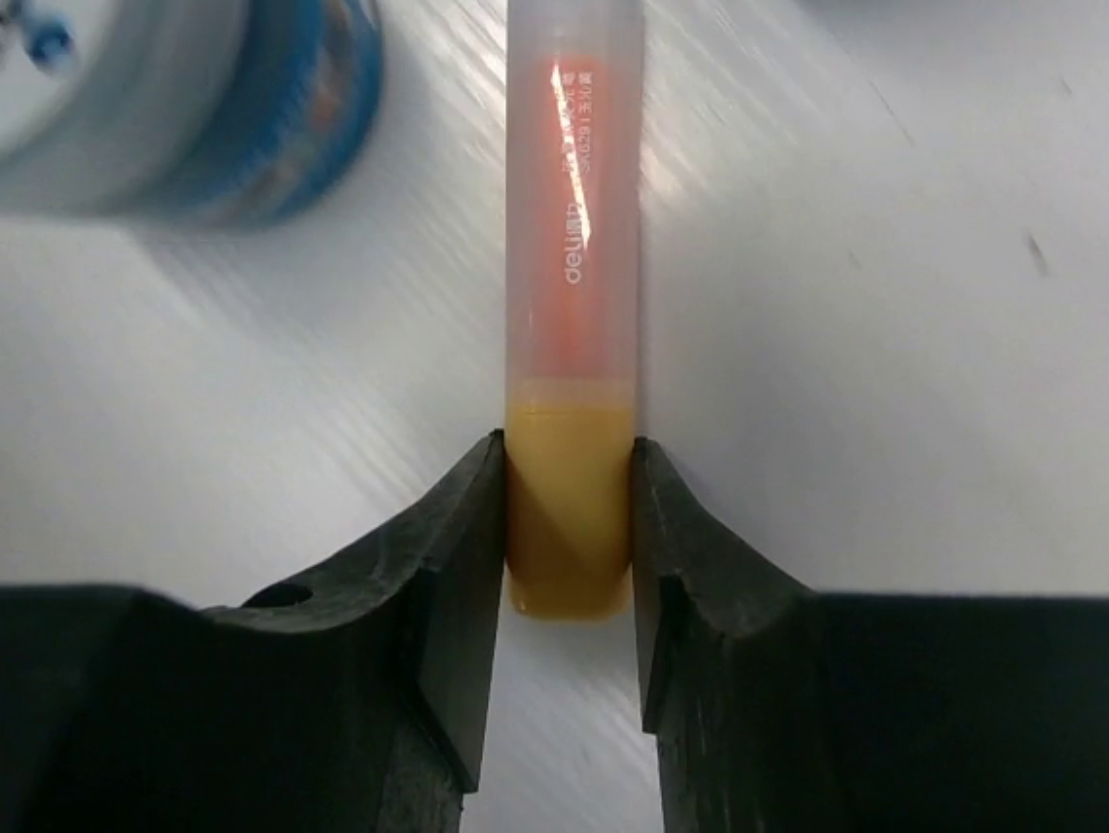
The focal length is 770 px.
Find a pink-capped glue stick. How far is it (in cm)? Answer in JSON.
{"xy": [574, 6], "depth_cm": 13.2}
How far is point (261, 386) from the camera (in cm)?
15.2
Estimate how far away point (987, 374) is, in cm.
14.5
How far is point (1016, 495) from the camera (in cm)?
14.8
